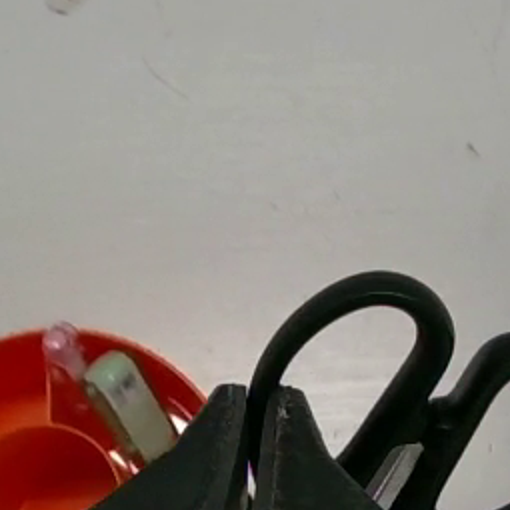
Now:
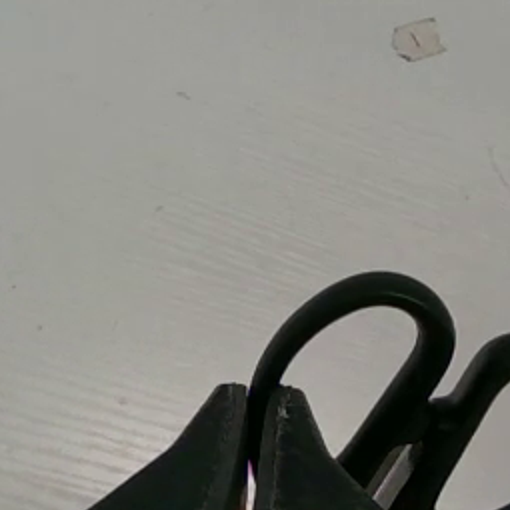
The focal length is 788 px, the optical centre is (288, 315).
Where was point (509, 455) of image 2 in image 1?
[207, 282]
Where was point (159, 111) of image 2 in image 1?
out of view
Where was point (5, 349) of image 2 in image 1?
out of view
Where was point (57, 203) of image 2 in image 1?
out of view
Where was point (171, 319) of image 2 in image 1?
out of view
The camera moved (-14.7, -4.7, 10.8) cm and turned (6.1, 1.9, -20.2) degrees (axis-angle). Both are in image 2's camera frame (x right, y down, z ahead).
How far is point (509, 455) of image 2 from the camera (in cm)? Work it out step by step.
Same point in image 1: (207, 282)
Lens distortion: small
Without the rotation = (207, 282) rotated by (-6.1, -1.9, 20.2) degrees = (183, 334)
Parallax in x = 183 − 509 = -326 px
Pixels from centre = 183 − 288 = -105 px
Depth = (focal length × move right − pixels from centre × move ahead) ÷ parallax = (788 × (-14.7) − (-105) × 10.8) ÷ (-326) = (-11583.6 − (-1134)) ÷ (-326) = -10449.6 ÷ (-326) = 32.1 cm
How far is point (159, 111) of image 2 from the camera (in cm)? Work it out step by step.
Same point in image 1: out of view, so can't triangulate
Depth ≈ 34.1 cm
